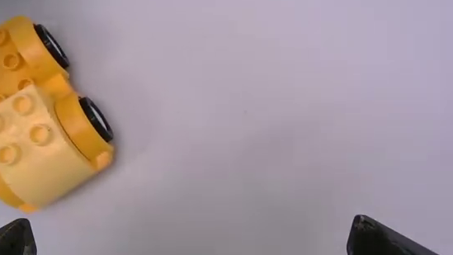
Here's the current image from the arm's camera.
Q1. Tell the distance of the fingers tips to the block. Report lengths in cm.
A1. 8.9 centimeters

